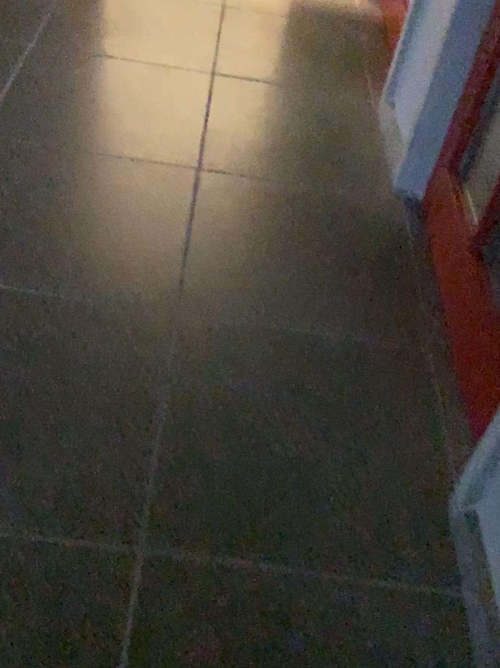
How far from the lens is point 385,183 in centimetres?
264

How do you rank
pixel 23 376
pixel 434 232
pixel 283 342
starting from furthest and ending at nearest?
pixel 434 232 → pixel 283 342 → pixel 23 376

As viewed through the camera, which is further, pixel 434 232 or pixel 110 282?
pixel 434 232

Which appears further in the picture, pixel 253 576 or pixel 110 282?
pixel 110 282

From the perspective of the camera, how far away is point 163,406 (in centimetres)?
175

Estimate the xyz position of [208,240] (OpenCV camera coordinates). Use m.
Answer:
(-0.12, -0.26, 2.25)

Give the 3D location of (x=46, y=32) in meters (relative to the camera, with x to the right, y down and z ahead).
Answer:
(-0.80, -1.17, 3.11)

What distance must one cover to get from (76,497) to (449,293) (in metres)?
1.10

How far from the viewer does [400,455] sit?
177 cm

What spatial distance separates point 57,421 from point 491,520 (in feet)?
2.90

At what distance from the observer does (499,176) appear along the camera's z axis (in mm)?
1942

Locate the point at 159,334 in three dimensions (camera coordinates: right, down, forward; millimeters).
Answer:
(-219, 2, 1924)

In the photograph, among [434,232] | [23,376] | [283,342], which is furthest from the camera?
[434,232]

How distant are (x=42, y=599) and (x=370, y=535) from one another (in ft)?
2.11

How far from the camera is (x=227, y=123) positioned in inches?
110

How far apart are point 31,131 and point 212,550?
161cm

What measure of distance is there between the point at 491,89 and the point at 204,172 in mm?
871

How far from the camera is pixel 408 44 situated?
2767 millimetres

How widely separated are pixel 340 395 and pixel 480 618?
591 millimetres

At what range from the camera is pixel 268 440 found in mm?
1734

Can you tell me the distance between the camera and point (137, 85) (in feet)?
9.50

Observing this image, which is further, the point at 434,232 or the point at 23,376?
the point at 434,232

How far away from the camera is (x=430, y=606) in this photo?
1493 mm
